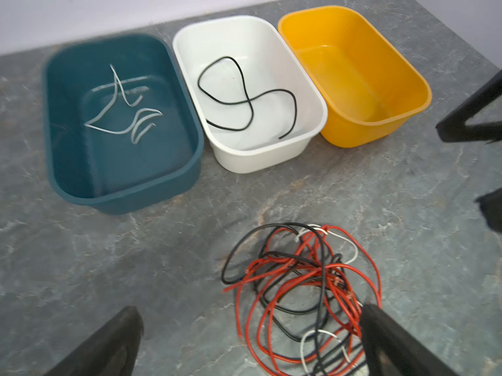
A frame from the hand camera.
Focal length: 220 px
Q1. Should the end effector go left or right so it's aligned with the teal tub at (131, 201)?
A) left B) right
A1. A)

